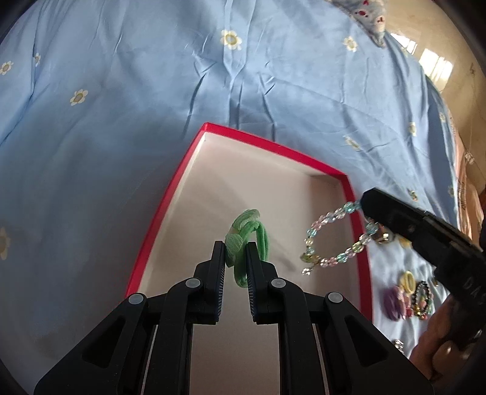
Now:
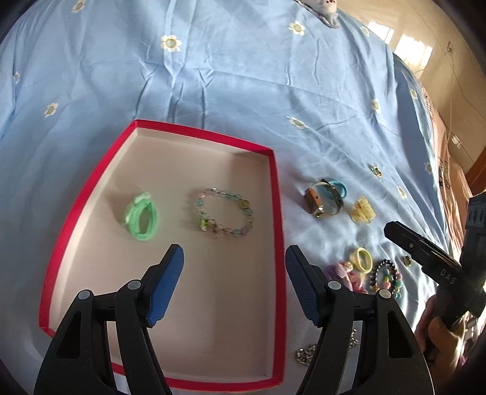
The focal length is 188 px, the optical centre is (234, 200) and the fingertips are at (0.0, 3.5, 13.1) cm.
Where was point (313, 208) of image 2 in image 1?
[377, 236]
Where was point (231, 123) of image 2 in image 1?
[302, 140]
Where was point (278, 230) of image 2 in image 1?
[362, 258]
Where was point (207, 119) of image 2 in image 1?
[277, 132]
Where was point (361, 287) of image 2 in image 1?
[409, 306]
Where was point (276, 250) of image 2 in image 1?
[360, 276]
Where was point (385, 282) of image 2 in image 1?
[422, 301]
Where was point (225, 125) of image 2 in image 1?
[296, 141]
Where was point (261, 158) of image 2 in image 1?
[333, 182]
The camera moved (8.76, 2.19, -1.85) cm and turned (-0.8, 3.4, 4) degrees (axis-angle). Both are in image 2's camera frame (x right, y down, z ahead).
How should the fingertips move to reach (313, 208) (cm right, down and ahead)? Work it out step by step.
Same point in image 1: (377, 236)
Lens distortion: too large to triangulate
Depth ~ 23.7 cm
Right of the camera ~ 10.6 cm
Down from the camera ~ 1.2 cm
Offset = (right, down, depth) - fingertips = (10.6, 1.2, 23.7) - (0.0, 3.5, 13.1) = (10.6, -2.3, 10.6) cm
Would the fingertips close on that exact spot? no
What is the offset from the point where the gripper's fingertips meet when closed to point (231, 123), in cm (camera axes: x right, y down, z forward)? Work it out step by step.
Same point in image 1: (302, 140)
Lens distortion: too large to triangulate
Depth ~ 29.3 cm
Right of the camera ~ -0.5 cm
Down from the camera ~ -12.7 cm
Offset = (right, down, depth) - fingertips = (-0.5, -12.7, 29.3) - (0.0, 3.5, 13.1) = (-0.5, -16.2, 16.2) cm
Would the fingertips close on that exact spot? no
